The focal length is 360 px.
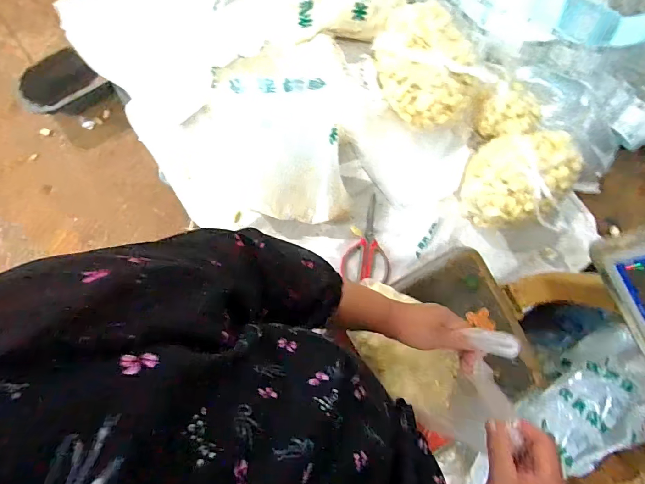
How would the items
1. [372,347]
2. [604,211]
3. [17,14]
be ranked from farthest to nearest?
[17,14], [604,211], [372,347]

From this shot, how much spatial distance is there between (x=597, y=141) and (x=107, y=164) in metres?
1.39

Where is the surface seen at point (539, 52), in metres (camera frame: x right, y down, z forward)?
(0.420, -0.367, 0.690)

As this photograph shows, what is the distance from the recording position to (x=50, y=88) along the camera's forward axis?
3.710 ft

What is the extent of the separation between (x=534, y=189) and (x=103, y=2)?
0.82 m

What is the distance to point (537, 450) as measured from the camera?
0.36 m

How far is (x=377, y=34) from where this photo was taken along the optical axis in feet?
2.18

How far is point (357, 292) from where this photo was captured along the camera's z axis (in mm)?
429

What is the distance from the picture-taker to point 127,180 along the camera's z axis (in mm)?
1252

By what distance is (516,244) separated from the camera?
0.79m

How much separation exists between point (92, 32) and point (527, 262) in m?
0.96

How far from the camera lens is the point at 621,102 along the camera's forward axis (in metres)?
0.74

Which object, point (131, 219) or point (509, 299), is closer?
point (509, 299)

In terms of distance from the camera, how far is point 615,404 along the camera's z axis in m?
0.91

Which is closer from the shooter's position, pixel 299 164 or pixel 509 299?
pixel 299 164

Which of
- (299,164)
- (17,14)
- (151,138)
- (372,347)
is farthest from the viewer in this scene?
(17,14)

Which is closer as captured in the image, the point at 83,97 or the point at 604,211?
the point at 604,211

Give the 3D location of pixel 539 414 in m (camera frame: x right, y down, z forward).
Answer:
(0.556, 0.440, 0.939)

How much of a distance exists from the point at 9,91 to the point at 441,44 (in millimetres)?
1281

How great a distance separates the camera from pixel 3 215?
1.20 metres

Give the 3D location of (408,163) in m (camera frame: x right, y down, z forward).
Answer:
(0.180, -0.164, 0.748)

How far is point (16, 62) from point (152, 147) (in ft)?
2.66

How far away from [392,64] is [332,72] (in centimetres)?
11.0
